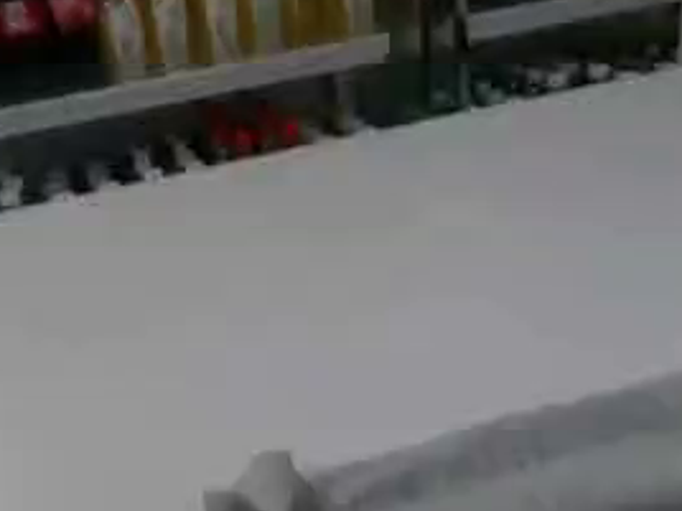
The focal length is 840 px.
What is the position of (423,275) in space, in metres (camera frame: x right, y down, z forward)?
(0.035, 0.010, 0.384)

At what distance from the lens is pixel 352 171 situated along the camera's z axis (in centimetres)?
52.5

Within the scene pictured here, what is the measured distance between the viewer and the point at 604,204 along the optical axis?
1.445 ft

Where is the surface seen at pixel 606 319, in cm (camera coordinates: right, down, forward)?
(10.0, 2.5, 33.5)

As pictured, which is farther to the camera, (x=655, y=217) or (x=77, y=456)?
(x=655, y=217)

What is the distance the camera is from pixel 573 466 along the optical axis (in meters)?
0.252

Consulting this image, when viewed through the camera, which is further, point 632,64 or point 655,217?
point 632,64

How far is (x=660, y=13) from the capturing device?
1.762m

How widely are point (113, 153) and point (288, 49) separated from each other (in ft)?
1.274

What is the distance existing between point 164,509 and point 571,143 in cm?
37.1

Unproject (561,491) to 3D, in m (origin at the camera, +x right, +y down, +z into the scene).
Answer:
(0.060, 0.066, 0.238)

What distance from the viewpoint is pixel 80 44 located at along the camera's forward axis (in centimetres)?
124.3

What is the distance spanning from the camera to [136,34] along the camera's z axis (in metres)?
1.253

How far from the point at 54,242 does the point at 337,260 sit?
16.6 cm

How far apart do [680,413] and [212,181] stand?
0.332m

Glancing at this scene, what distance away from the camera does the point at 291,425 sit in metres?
0.283

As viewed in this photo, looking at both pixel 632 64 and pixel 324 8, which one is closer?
pixel 324 8

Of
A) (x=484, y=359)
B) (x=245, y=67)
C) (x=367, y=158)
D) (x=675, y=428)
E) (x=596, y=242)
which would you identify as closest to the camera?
(x=675, y=428)

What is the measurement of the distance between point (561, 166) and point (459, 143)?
0.074 meters

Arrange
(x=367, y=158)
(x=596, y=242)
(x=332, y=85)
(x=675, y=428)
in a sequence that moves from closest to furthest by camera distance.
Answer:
(x=675, y=428)
(x=596, y=242)
(x=367, y=158)
(x=332, y=85)

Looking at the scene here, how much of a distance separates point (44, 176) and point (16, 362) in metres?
1.152

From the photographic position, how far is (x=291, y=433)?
0.279 m

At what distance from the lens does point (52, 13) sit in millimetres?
1207
